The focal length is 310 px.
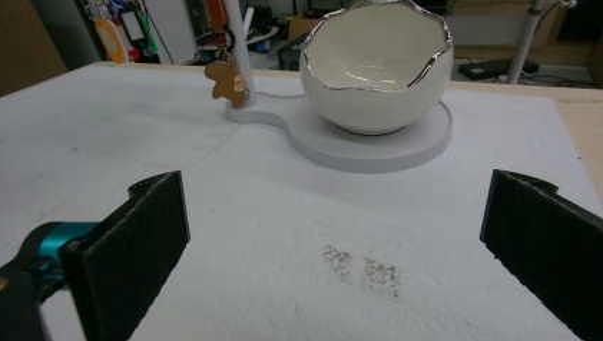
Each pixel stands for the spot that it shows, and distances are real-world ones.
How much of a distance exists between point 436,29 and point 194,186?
0.253m

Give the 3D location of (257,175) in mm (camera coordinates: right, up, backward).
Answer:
(-40, -4, -282)

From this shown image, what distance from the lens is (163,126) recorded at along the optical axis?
376mm

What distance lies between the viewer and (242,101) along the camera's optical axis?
36.2 cm

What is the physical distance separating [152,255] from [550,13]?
2.584 m

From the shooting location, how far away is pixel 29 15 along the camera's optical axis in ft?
4.438

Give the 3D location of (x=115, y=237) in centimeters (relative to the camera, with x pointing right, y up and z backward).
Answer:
(-3.7, -1.3, -6.2)

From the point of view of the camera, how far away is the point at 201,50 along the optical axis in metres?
2.567

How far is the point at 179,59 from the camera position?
2.300 m

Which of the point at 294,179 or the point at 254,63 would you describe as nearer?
the point at 294,179

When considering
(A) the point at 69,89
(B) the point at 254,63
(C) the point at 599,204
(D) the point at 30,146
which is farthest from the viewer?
(B) the point at 254,63

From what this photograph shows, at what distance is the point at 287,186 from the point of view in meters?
0.265

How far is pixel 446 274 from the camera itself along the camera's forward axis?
18.7cm

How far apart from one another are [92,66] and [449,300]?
0.726 meters

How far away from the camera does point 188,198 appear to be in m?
0.264

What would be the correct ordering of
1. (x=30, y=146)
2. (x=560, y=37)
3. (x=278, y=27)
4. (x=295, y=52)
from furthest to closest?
1. (x=278, y=27)
2. (x=560, y=37)
3. (x=295, y=52)
4. (x=30, y=146)

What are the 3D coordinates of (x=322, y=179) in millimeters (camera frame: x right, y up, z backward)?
(19, -8, -269)

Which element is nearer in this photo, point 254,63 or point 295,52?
point 295,52

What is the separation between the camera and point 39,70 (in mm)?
1421

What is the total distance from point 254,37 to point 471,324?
9.955 ft

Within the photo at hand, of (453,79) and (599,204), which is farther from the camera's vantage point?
(453,79)

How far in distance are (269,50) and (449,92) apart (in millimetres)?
2748

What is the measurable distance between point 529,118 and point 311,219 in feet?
0.851
